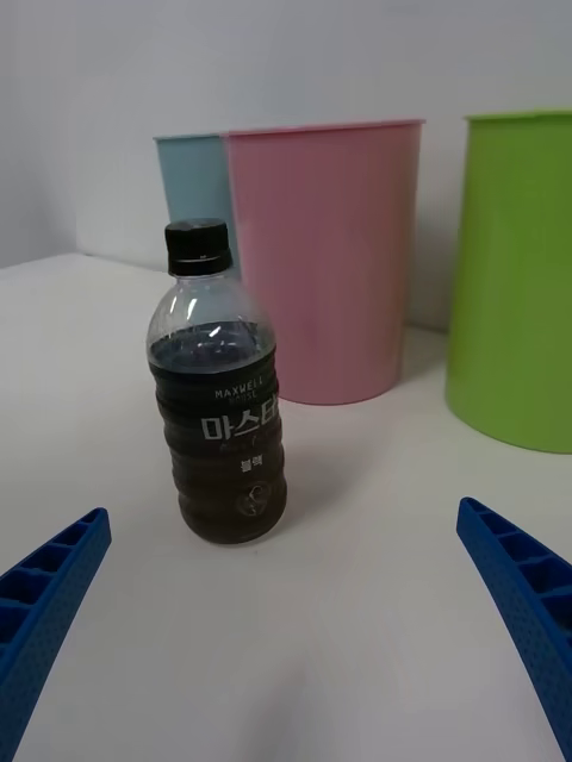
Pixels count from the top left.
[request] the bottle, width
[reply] Roughly 64 mm
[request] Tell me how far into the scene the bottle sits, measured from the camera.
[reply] Roughly 230 mm
